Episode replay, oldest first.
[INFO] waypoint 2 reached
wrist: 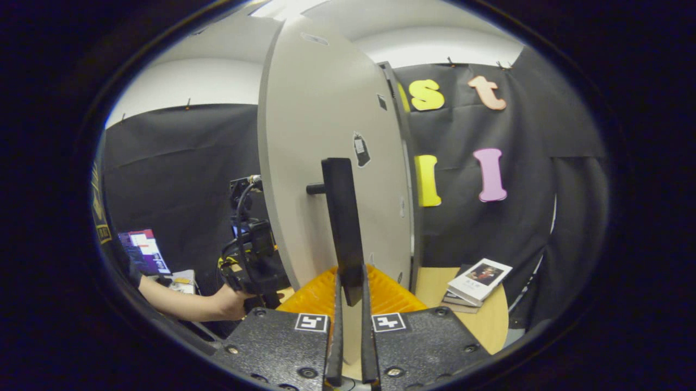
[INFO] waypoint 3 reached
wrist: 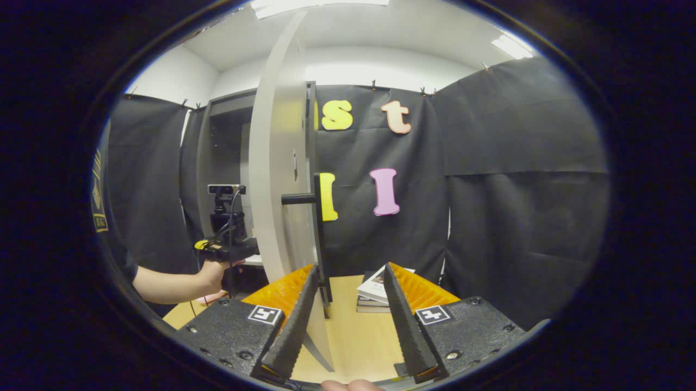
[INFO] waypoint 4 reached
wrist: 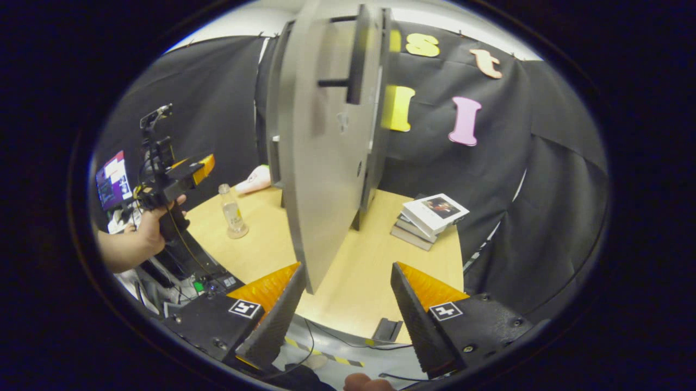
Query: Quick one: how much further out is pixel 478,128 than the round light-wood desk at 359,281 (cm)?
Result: 18.6
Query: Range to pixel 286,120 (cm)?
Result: 11.4
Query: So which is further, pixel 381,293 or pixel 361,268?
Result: pixel 361,268
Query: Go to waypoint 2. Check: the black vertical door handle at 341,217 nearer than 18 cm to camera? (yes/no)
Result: yes
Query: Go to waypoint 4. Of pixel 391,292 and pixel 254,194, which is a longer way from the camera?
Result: pixel 254,194
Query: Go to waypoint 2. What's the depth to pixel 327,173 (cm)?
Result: 10.8
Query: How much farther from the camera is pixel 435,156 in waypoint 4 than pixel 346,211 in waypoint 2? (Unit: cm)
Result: 66.4
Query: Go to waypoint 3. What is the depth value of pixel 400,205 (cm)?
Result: 98.0
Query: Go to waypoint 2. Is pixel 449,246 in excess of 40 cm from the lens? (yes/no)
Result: yes
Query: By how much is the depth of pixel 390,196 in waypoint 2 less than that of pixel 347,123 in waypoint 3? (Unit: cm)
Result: 65.8
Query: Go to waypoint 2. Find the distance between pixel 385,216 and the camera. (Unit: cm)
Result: 28.0
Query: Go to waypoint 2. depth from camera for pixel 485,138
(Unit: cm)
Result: 63.1
